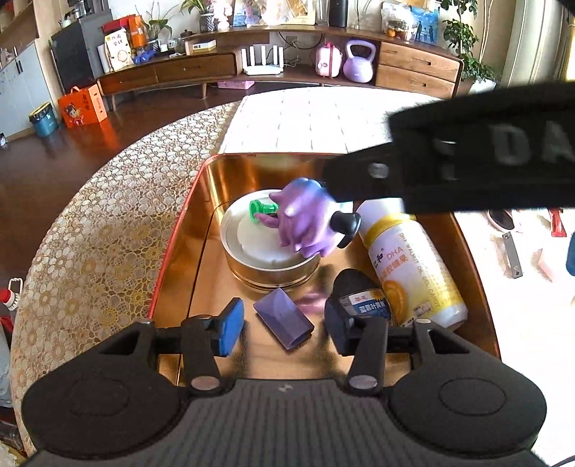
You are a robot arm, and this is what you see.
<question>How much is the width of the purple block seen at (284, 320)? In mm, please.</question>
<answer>23 millimeters</answer>
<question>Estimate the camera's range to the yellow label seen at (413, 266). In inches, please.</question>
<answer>5.7 inches</answer>
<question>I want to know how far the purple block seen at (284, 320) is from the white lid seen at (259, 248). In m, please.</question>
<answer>0.051 meters</answer>
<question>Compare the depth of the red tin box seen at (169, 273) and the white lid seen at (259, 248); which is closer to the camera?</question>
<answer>the red tin box</answer>
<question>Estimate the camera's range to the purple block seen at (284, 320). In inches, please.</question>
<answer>6.2 inches</answer>
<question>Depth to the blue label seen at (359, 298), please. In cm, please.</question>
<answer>15.6 centimeters</answer>
